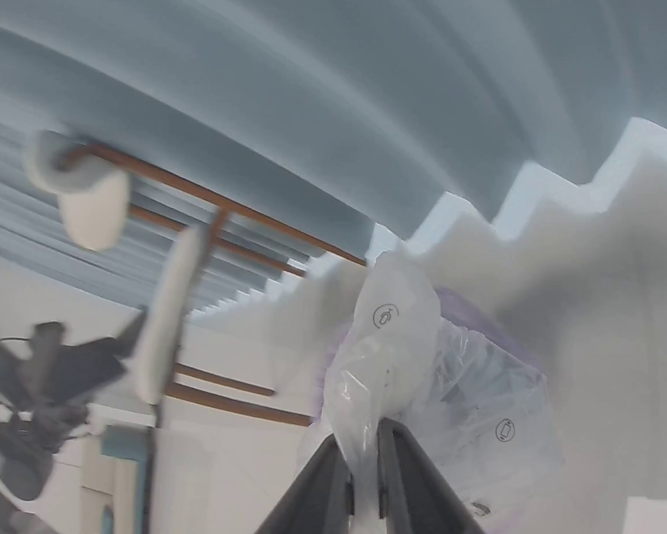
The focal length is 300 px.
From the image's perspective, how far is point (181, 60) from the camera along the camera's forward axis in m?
0.36

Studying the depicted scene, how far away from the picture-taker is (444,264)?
59.9cm

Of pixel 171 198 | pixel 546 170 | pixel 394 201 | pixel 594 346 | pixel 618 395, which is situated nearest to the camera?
pixel 618 395

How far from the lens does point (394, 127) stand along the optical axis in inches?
13.64

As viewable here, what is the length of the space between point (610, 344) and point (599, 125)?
301 mm

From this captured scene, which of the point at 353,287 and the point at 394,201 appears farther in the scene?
the point at 353,287

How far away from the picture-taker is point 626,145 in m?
0.32

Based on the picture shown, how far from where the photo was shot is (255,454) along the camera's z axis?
0.99m

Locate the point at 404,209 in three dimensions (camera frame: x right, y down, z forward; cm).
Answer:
(14.6, -12.0, 60.3)

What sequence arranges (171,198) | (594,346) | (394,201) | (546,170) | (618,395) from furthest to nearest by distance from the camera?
(171,198) > (394,201) > (546,170) > (594,346) > (618,395)

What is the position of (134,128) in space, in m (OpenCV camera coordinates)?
(-0.376, -0.257, 0.481)

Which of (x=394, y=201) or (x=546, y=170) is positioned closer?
(x=546, y=170)

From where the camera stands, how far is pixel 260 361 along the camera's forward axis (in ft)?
4.01

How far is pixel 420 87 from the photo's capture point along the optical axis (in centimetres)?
33.3

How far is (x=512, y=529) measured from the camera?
11.61 inches

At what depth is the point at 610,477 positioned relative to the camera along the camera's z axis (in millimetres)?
225

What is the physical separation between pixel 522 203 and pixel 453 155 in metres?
0.20

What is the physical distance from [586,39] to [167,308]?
2.411ft

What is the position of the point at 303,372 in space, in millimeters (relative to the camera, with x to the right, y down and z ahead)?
(-100, 330, 913)

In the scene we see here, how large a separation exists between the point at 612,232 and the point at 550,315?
163 mm

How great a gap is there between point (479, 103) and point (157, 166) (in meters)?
0.58

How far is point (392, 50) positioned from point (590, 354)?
1.565 feet
